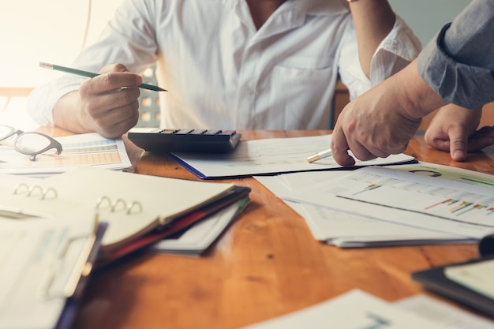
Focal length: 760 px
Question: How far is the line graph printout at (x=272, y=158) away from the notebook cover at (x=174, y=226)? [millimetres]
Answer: 311

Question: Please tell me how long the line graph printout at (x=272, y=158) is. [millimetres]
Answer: 311

